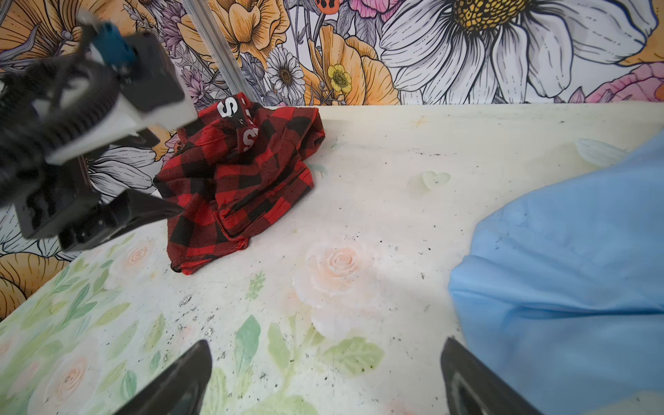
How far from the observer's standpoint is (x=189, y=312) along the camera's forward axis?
0.969 feet

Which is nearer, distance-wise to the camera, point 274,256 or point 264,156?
point 274,256

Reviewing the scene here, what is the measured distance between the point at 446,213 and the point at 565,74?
10.08 inches

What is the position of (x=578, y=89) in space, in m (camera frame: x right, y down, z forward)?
(0.339, -0.162, 0.312)

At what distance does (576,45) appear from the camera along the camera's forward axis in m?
0.287

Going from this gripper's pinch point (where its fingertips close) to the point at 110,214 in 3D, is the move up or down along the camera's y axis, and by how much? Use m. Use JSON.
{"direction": "up", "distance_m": 0.053}

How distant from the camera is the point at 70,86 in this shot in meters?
0.135

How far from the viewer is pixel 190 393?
3.14 inches

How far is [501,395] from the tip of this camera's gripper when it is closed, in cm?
5.8

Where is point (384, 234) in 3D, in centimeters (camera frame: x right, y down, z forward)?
(6.9, 1.9, 27.2)

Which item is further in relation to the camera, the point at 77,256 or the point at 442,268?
the point at 77,256

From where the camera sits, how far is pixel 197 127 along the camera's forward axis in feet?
1.341

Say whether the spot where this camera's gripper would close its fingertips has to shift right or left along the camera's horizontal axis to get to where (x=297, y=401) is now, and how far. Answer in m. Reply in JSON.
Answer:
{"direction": "left", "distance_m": 0.023}

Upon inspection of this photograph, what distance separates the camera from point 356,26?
1.375ft

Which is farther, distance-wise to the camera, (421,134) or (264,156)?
(264,156)

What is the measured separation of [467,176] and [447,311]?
0.163m

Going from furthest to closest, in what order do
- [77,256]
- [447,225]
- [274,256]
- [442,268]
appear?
[77,256]
[274,256]
[447,225]
[442,268]

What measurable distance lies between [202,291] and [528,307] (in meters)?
0.347

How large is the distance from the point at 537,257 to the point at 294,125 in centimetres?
33.5

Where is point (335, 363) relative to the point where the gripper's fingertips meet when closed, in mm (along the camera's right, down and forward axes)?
(10, 70, 112)

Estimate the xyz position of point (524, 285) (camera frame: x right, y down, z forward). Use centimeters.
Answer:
(14.8, 4.7, 17.4)

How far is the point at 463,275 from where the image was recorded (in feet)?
0.647

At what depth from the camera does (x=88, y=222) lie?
172 mm

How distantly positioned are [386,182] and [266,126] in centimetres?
23.2

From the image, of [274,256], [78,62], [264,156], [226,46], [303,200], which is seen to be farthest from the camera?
[226,46]

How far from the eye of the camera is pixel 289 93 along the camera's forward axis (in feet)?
2.086

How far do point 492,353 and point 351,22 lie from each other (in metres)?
0.498
